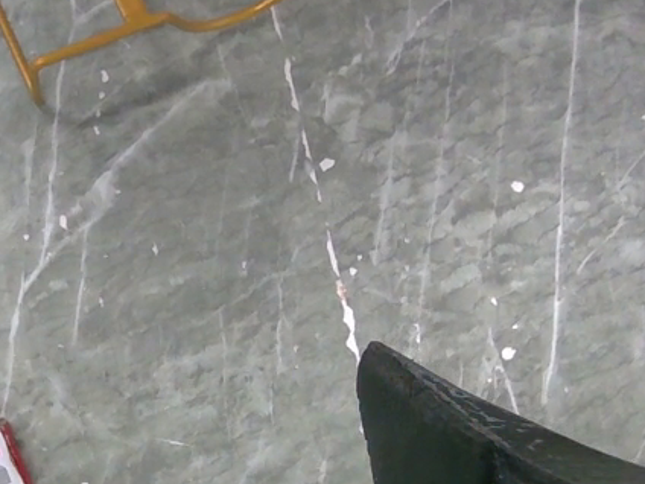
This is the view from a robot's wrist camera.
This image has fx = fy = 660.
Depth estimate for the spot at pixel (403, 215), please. 0.374 metres
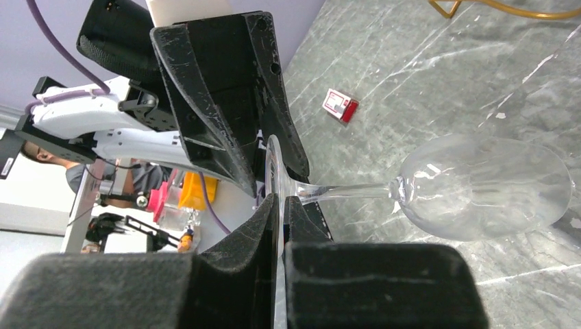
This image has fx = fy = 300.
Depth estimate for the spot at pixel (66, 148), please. 0.435 metres
